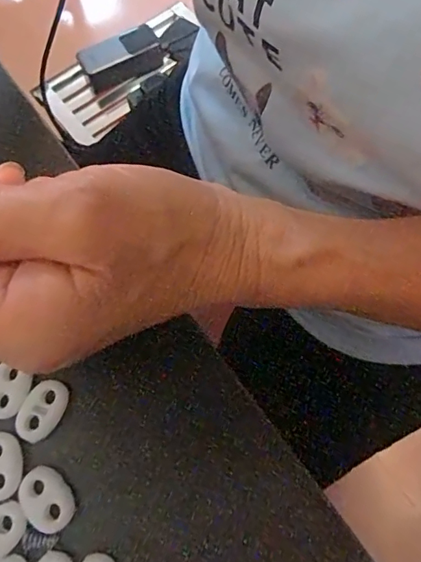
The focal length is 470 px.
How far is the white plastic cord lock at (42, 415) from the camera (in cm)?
18.0
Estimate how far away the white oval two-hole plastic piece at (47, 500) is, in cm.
16.9
